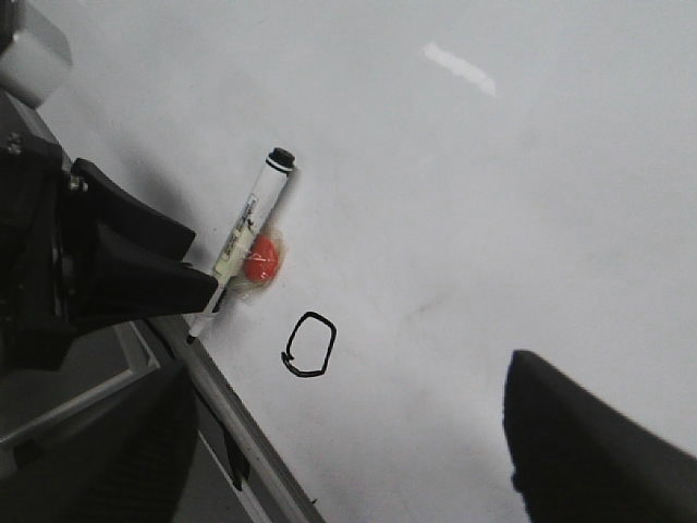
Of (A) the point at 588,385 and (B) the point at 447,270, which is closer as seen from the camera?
(A) the point at 588,385

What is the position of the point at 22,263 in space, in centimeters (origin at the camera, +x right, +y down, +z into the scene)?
(-12.3, 0.5, 20.0)

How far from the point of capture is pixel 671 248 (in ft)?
0.645

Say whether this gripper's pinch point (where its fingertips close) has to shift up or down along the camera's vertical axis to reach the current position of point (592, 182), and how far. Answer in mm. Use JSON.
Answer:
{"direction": "up", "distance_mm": 59}

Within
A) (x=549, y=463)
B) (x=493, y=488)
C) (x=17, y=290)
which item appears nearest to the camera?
(x=549, y=463)

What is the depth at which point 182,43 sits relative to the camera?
378 millimetres

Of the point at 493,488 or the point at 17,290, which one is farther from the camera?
the point at 493,488

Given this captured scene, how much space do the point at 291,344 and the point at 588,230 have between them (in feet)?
0.576

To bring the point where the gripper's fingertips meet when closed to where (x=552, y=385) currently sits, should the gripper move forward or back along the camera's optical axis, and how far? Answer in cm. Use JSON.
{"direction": "back", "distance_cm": 2.1}

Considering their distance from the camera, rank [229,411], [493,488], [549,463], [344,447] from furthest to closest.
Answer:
[229,411]
[344,447]
[493,488]
[549,463]

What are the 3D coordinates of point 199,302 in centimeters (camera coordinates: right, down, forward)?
(-7.9, 2.7, 27.6)

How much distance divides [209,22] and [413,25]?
0.535 feet

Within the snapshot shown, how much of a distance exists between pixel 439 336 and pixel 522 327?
40 millimetres

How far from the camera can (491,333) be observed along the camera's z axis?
0.238m

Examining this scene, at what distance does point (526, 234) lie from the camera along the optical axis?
229mm

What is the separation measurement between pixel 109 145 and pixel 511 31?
33.7cm

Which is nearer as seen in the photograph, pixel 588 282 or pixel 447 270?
pixel 588 282

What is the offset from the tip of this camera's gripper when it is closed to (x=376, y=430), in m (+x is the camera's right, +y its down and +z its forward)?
(0.011, 0.061, 0.159)

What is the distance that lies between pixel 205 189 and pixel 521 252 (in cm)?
22.2

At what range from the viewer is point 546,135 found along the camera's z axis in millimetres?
224

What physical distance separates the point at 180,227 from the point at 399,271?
12.8 centimetres

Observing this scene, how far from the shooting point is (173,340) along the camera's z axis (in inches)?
14.74

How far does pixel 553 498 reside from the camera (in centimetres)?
9.3

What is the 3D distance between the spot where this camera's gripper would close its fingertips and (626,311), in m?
0.137

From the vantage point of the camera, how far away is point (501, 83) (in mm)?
236

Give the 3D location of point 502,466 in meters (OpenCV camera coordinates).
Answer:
(0.066, 0.095, 0.236)

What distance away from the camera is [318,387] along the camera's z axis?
11.81 inches
